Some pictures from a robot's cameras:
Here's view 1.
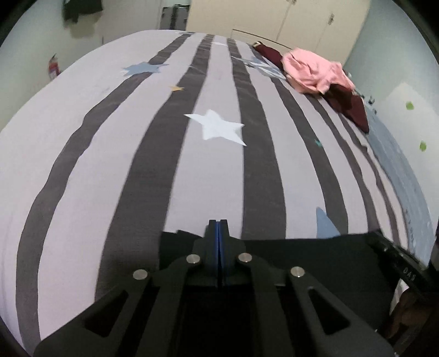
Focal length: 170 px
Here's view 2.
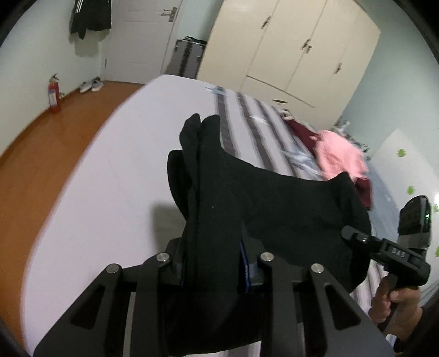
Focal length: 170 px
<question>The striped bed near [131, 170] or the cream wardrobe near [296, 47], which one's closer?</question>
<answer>striped bed</answer>
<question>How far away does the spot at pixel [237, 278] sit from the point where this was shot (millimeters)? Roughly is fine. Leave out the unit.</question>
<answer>76</answer>
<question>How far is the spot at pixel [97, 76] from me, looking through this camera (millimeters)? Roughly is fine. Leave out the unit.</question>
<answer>1435</answer>
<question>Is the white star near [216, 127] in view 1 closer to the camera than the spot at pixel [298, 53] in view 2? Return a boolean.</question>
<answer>True</answer>
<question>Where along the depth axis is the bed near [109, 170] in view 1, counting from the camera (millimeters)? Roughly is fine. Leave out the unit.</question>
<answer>128</answer>
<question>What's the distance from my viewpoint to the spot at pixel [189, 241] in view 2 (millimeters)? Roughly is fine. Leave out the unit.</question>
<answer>88</answer>
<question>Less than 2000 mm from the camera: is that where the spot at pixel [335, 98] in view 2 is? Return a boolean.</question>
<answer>True</answer>
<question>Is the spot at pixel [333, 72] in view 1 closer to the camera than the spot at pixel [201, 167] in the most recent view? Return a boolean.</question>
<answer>False</answer>
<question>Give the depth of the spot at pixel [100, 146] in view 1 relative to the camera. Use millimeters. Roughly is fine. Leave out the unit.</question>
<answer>141</answer>
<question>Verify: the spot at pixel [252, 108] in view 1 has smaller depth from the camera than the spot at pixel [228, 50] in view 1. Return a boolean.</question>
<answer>True</answer>
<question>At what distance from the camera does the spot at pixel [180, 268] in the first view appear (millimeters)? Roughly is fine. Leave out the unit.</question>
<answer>71</answer>
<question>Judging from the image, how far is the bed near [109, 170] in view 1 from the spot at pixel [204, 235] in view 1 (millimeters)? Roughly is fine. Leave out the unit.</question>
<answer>98</answer>
